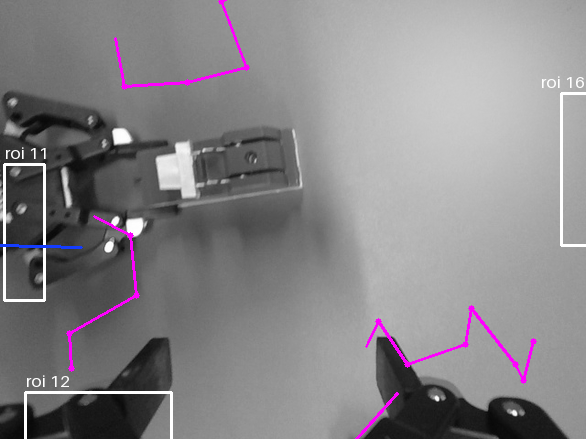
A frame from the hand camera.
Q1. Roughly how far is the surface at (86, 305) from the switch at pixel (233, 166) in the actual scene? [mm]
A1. 185 mm

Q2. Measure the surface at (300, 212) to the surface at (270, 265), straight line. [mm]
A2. ~50 mm

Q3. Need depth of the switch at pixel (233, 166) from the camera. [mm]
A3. Close to 242 mm.

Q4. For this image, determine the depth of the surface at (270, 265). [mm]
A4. Roughly 288 mm.

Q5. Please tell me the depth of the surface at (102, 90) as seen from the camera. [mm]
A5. It's 295 mm away.

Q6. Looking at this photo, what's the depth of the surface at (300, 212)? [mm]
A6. Roughly 286 mm from the viewpoint.

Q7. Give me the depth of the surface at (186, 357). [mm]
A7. Around 296 mm.

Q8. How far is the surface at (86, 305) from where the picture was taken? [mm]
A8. Approximately 301 mm.

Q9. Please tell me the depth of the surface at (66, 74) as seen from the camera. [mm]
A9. 297 mm from the camera.

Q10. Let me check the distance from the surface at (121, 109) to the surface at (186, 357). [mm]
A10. It comes to 215 mm.

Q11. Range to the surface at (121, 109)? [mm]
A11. 294 mm or so.

